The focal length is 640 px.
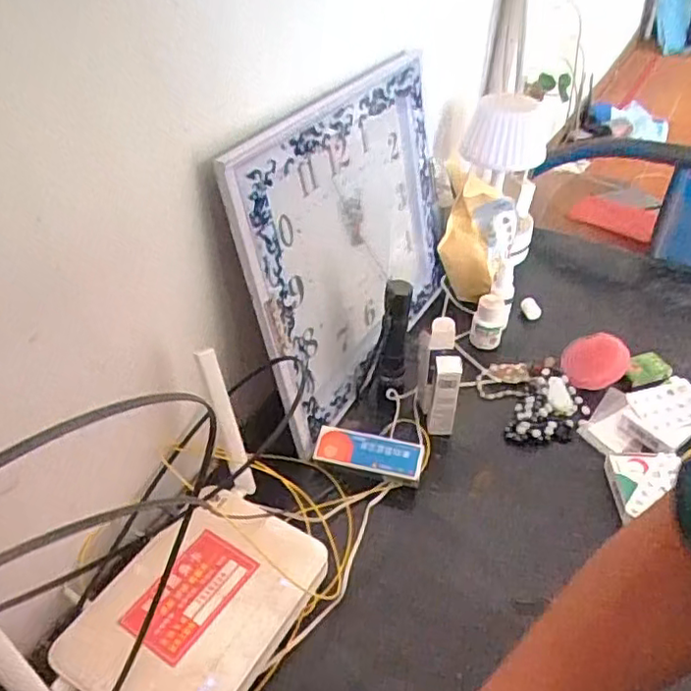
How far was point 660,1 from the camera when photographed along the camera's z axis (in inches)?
91.29

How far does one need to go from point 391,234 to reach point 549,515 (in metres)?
0.38

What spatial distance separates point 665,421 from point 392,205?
0.40m

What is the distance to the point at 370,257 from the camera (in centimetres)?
75.0

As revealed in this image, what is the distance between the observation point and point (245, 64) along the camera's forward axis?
1.10 m

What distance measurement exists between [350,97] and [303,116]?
83mm

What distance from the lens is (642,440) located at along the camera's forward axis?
68.9 centimetres

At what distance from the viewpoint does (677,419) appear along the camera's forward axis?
699 mm

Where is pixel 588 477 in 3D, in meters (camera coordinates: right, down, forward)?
(0.252, 0.137, 0.659)

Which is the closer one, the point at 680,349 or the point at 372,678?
the point at 372,678

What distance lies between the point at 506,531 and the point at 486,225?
42.3 cm

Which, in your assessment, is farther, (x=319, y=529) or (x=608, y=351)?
(x=608, y=351)

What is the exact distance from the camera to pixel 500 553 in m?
0.59

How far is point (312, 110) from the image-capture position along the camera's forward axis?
0.57 meters

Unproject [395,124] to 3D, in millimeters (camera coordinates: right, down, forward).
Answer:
(58, -260, 745)

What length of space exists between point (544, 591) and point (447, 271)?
1.513ft

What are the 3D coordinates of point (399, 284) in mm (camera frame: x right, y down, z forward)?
(56, -63, 652)

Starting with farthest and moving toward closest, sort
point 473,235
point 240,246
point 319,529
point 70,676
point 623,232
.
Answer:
point 623,232 > point 473,235 > point 319,529 > point 240,246 > point 70,676

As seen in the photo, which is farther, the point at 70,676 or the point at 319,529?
the point at 319,529

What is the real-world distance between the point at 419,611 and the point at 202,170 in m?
0.41

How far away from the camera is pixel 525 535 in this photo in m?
0.61

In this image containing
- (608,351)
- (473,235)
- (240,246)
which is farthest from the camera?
(473,235)

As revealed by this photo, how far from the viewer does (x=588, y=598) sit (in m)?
0.36
